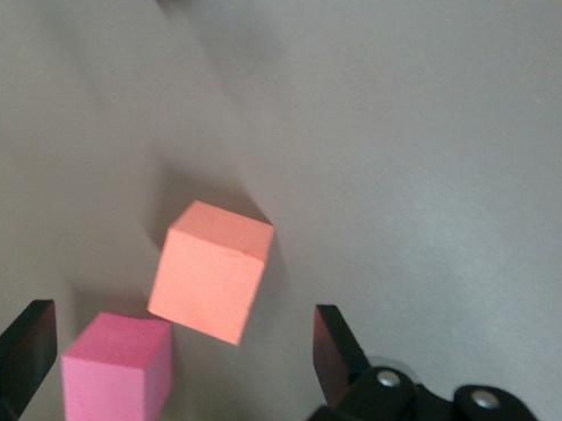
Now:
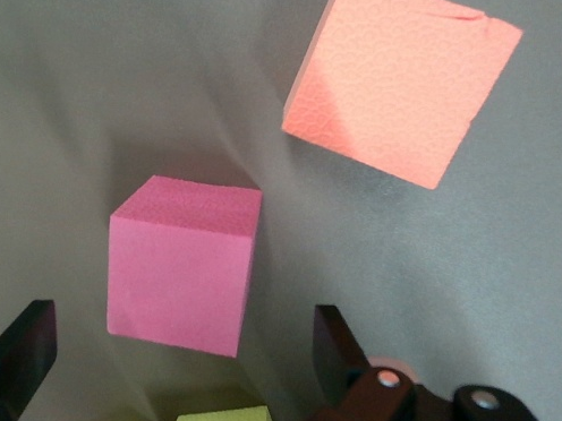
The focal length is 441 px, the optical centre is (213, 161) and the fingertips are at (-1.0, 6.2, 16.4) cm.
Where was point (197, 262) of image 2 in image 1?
[114, 384]
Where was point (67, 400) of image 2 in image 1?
out of view
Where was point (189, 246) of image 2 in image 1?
[109, 374]
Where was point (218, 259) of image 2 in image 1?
[125, 383]
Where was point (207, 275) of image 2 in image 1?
[121, 392]
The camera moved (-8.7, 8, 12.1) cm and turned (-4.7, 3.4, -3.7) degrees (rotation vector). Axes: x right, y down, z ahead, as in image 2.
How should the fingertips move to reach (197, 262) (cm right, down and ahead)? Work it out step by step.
Match in image 1: (114, 384)
Lens distortion: small
With the camera's turn undone = (114, 384) rotated by (4.7, -3.4, 3.7) degrees = (77, 336)
Parallax in x = 77 - 197 = -120 px
Pixels from centre = 77 - 213 = -136 px
Depth = (focal length * move right - pixels from centre * move ahead) / parallax = (441 * (-8.7) - (-136) * 12.1) / (-120) = (-3836.7 - (-1645.6)) / (-120) = -2191.1 / (-120) = 18.3 cm
Right of the camera = (x - centre x) * depth / focal length = (197 - 213) * 18.3 / 441 = -0.7 cm
Down from the camera = (y - centre y) * depth / focal length = (262 - 161) * 18.3 / 441 = 4.2 cm
Offset = (right, down, depth) - fingertips = (-0.7, 4.2, 18.3) - (-1.0, 6.2, 16.4) = (0.3, -2.0, 1.9) cm
Would the fingertips close on that exact spot? no
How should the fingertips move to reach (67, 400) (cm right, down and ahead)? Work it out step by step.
Match in image 1: out of view, so can't triangulate
Depth ≈ 29.4 cm
Right of the camera ≈ -9.8 cm
Down from the camera ≈ 16.1 cm
Offset = (right, down, depth) - fingertips = (-9.8, 16.1, 29.4) - (-1.0, 6.2, 16.4) = (-8.8, 9.9, 13.0) cm
Would the fingertips close on that exact spot? no
